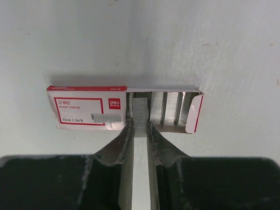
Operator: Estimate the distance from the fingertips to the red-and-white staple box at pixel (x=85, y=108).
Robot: 4.9 centimeters.
